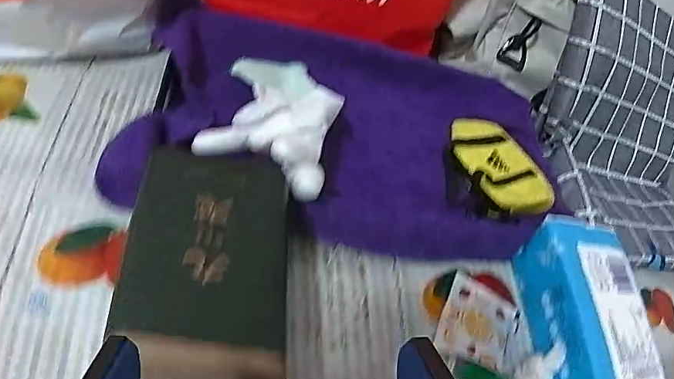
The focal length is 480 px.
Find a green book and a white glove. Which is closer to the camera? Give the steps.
Green book: pixel (201, 284), depth ≈ 20.6 cm
White glove: pixel (291, 113), depth ≈ 31.1 cm
Compare the depths: 20.6 < 31.1
Answer: green book
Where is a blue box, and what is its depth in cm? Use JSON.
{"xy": [574, 273], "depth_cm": 27.0}
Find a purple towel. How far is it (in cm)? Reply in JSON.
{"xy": [390, 225], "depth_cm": 29.5}
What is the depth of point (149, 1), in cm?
36.2
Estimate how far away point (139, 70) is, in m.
0.382
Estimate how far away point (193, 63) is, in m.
0.365
